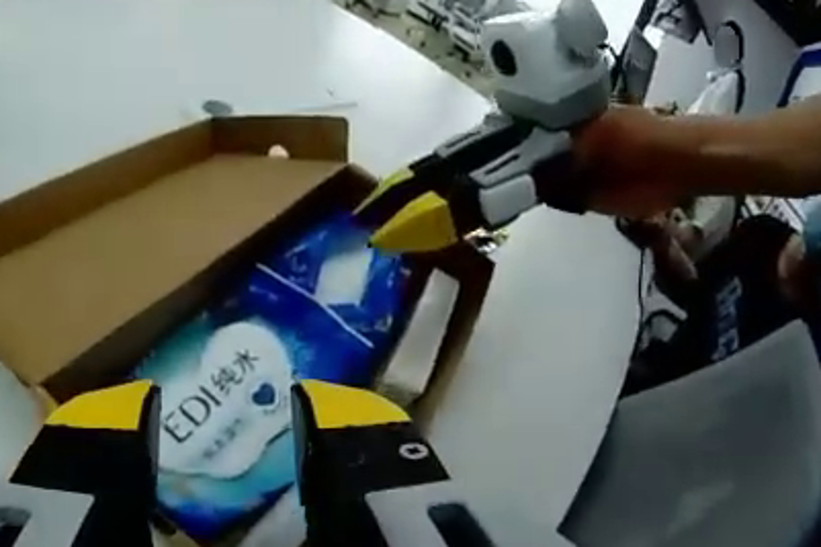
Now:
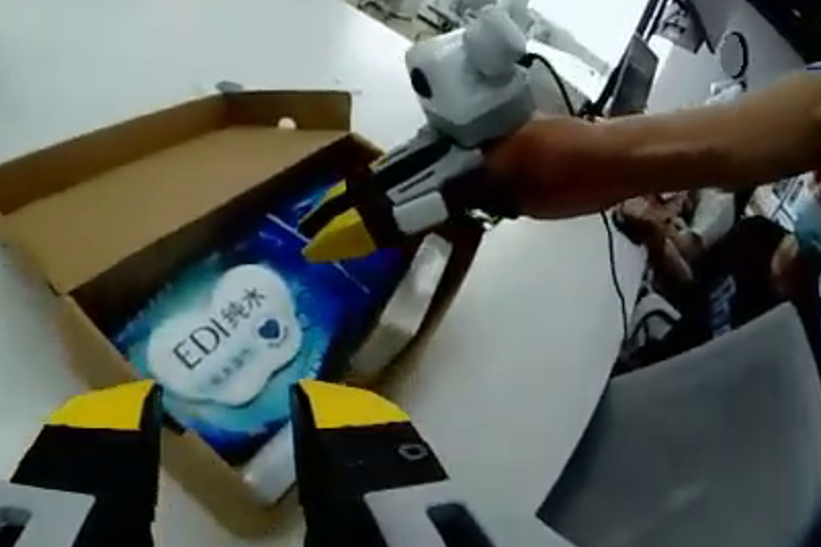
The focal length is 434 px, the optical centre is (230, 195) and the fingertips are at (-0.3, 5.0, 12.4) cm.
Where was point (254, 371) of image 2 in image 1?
[248, 442]
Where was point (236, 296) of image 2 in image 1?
[227, 359]
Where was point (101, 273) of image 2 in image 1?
[77, 356]
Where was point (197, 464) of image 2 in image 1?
[187, 546]
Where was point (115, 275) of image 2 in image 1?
[89, 353]
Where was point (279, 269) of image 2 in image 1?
[273, 325]
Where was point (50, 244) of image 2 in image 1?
[20, 317]
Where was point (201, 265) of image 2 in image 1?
[189, 326]
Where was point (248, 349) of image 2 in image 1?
[241, 418]
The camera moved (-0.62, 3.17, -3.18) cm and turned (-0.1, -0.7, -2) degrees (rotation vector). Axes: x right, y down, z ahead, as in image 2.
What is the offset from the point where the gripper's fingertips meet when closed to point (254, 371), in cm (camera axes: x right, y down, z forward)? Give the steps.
Match in image 1: (248, 442)
Lens distortion: too large to triangulate
Depth: about 25.4 cm
Right of the camera: about 1.5 cm
Down from the camera: about 11.0 cm
From the fingertips = (right, down, depth) - fingertips = (1.5, 11.0, 25.4) - (-0.3, 5.0, 12.4) = (1.8, 6.0, 13.0) cm
Between the fingers? no
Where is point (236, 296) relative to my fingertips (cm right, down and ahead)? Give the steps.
Match in image 1: (227, 359)
Lens distortion: too large to triangulate
Depth: about 28.6 cm
Right of the camera = (x - centre x) * depth / focal length = (236 - 230) * 28.6 / 434 = 0.4 cm
Down from the camera = (y - centre y) * depth / focal length = (296 - 195) * 28.6 / 434 = 6.7 cm
From the fingertips = (right, down, depth) - fingertips = (0.4, 6.7, 28.6) - (-0.3, 5.0, 12.4) = (0.7, 1.7, 16.2) cm
Between the fingers? no
